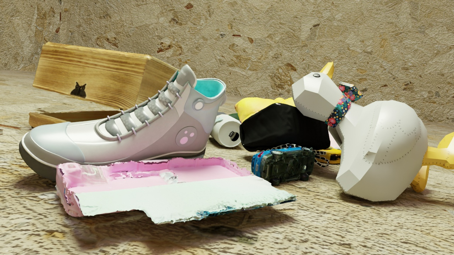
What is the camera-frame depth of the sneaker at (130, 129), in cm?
42.7
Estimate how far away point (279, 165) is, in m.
0.488
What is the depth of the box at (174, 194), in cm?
36.4
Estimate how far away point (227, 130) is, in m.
0.694
